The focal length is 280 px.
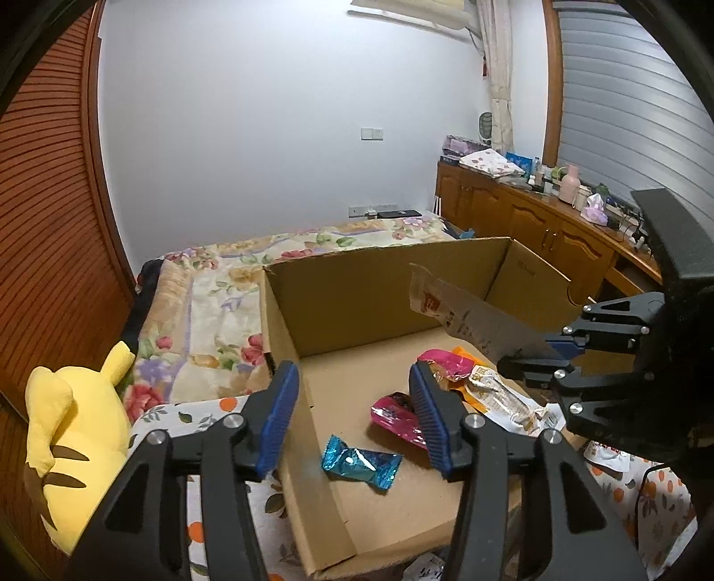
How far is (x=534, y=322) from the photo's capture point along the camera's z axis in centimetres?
28.0

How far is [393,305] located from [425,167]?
203.6 cm

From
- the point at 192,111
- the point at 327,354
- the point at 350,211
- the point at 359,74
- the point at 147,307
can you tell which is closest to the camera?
the point at 327,354

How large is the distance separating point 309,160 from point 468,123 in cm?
136.9

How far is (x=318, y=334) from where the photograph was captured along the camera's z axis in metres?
0.295

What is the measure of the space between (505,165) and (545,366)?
183.9cm

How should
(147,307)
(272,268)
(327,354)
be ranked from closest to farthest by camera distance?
(272,268) → (327,354) → (147,307)

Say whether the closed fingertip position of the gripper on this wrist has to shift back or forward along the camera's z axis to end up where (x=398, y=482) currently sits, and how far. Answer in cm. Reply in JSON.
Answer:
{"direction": "forward", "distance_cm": 6.2}

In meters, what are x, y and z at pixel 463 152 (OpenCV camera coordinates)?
(0.796, -1.059, 1.707)

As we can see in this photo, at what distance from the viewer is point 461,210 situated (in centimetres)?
188.1

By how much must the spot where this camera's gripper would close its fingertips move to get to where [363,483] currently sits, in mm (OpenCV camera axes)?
(8, 122, 62)

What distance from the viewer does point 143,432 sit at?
201mm

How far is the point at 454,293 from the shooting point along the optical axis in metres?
0.172

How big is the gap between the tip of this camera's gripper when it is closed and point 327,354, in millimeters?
188

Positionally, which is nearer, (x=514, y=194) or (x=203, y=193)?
(x=514, y=194)

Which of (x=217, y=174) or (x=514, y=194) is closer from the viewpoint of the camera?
(x=514, y=194)

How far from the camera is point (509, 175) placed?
1.429 m

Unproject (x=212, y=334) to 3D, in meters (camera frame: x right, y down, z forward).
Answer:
(-0.398, 0.105, 0.690)

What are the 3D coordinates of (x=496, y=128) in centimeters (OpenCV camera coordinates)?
(101.7, -121.1, 151.7)

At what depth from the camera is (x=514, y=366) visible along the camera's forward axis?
156 millimetres

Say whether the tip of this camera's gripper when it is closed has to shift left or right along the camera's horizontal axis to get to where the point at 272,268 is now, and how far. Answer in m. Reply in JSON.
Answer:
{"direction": "left", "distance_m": 0.074}

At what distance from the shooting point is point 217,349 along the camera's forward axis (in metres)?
0.650

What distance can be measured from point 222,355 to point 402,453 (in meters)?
0.568

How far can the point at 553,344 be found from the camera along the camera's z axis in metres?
0.147

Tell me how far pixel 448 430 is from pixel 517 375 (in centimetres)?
12.0

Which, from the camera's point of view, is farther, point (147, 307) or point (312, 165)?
point (312, 165)

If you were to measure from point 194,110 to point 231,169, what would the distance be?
0.506 metres
